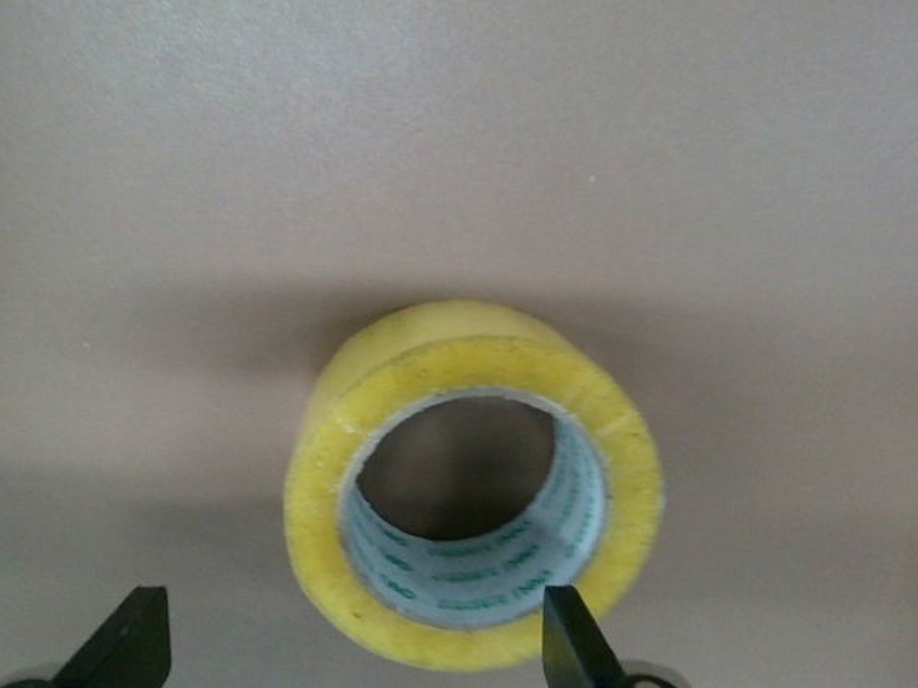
The remaining forward travel before the fingers are even with the tape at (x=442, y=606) is 4 centimeters.
In the camera picture, the vertical way to aim at the tape is down.
